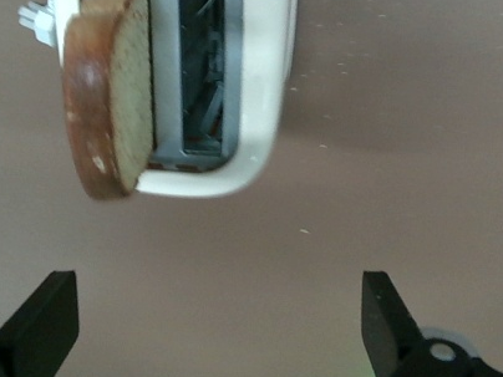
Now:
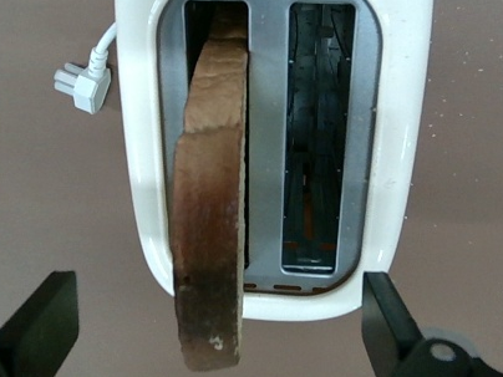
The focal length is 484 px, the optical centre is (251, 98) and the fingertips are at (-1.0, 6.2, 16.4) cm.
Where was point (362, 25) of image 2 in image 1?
out of view
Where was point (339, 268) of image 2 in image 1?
[225, 150]
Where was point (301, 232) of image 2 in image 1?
[203, 130]
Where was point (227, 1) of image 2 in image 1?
out of view
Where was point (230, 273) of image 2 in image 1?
[103, 105]
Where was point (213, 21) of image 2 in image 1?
out of view
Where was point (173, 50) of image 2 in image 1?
out of view
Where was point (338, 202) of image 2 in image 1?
[223, 97]
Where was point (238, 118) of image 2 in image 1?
[120, 8]
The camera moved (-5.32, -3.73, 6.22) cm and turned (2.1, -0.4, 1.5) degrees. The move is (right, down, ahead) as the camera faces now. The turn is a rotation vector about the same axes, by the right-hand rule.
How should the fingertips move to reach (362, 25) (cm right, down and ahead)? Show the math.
Match in image 1: out of view, so can't triangulate
Depth ≈ 18.4 cm
Right of the camera = (x - centre x) * depth / focal length = (362 - 251) * 18.4 / 484 = 4.2 cm
Down from the camera = (y - centre y) * depth / focal length = (25 - 98) * 18.4 / 484 = -2.8 cm
Offset = (right, down, depth) - fingertips = (4.2, -2.8, 18.4) - (-1.0, 6.2, 16.4) = (5.2, -9.0, 2.0) cm
Between the fingers? no
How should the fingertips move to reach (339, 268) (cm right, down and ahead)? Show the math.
Match in image 1: (225, 150)
Lens distortion: small
With the camera's turn undone = (225, 150) rotated by (-2.1, 0.4, -1.5) degrees = (230, 169)
Disparity in x = 230 - 339 = -109 px
Pixels from centre = 230 - 251 = -21 px
Depth = (focal length * move right - pixels from centre * move ahead) / disparity = (484 * (-5.32) - (-21) * 6.22) / (-109) = (-2574.88 - (-130.62)) / (-109) = -2444.26 / (-109) = 22.4 cm
Right of the camera = (x - centre x) * depth / focal length = (339 - 251) * 22.4 / 484 = 4.1 cm
Down from the camera = (y - centre y) * depth / focal length = (268 - 98) * 22.4 / 484 = 7.9 cm
Offset = (right, down, depth) - fingertips = (4.1, 7.9, 22.4) - (-1.0, 6.2, 16.4) = (5.1, 1.7, 6.0) cm
Between the fingers? no
